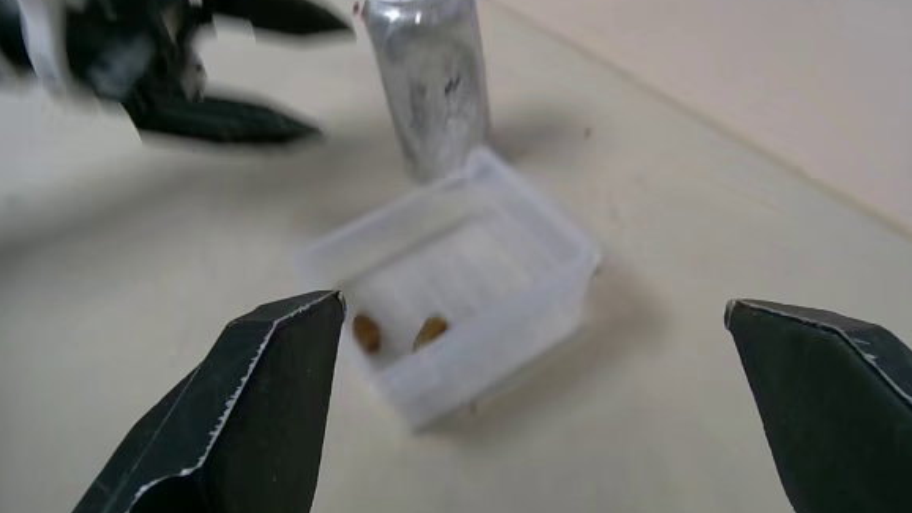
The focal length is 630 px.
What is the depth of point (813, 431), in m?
0.080
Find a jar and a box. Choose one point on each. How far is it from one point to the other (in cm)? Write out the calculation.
Jar: at (426, 62), depth: about 29.7 cm
Box: at (450, 278), depth: about 28.8 cm
Offset in the image plane: about 10.3 cm
Depth offset = 29.7 - 28.8 = 0.9 cm
Distance = sqrt(offset in the image plane^2 + depth offset^2) = sqrt(10.3^2 + 0.9^2) = 10.3 cm
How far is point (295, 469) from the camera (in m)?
0.078
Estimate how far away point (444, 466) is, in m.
0.226
